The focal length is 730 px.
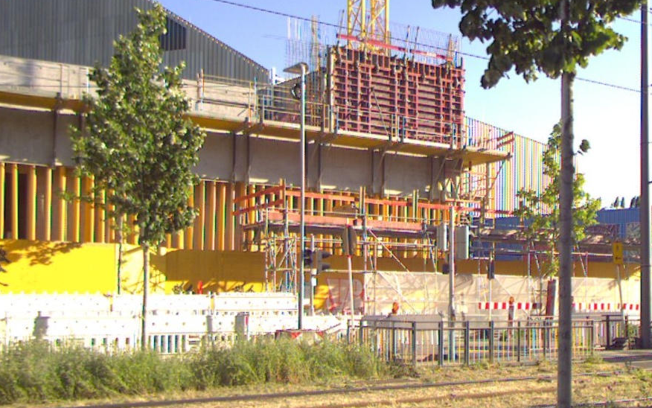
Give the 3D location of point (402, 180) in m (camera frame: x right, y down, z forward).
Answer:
(3.47, -1.00, 32.83)

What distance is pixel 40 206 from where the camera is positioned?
27109 millimetres

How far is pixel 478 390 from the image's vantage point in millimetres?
10919

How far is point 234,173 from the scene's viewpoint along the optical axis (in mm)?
29542

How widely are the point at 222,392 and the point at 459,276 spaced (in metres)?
21.3

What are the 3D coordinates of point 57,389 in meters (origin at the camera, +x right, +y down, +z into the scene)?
(-3.95, 2.66, 11.10)

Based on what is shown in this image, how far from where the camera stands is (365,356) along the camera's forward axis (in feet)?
44.3

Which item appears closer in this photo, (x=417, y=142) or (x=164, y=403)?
(x=164, y=403)

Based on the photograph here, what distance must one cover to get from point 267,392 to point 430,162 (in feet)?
77.9

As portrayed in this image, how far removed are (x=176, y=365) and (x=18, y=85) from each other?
16.2m

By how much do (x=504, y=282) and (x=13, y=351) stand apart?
2071cm

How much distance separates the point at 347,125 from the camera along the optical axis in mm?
29819

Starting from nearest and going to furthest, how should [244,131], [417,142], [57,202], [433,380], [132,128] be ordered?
[433,380], [132,128], [57,202], [244,131], [417,142]

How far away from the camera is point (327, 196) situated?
3132 centimetres

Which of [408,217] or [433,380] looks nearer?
[433,380]

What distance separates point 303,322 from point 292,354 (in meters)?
2.36

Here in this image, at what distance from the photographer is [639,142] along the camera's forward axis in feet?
67.2

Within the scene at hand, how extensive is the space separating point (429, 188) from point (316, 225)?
24.9 feet

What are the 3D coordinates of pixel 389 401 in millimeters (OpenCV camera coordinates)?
(877, 2618, 9896)

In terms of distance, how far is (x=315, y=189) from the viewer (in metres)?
26.1

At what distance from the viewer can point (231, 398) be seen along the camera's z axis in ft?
33.9

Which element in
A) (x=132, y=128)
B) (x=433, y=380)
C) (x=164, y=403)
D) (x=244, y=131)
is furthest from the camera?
(x=244, y=131)
